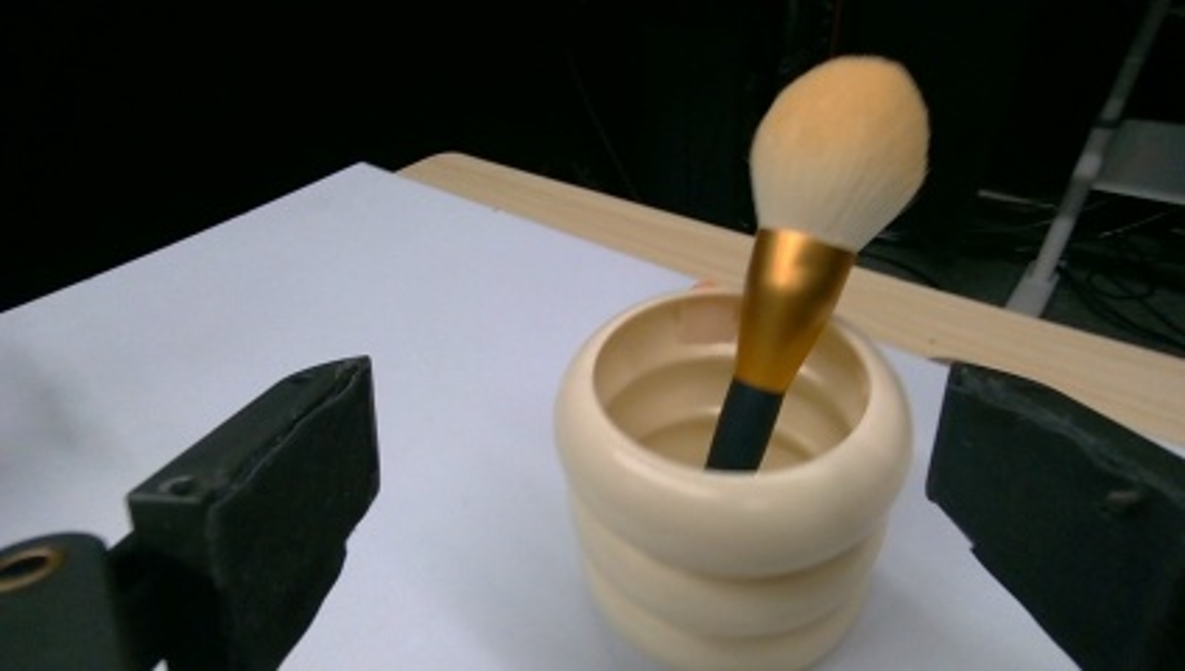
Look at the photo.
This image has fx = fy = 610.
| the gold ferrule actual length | 0.047 m. |
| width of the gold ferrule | 0.024 m. |
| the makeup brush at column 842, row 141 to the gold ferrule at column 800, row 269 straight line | 0.036 m. |
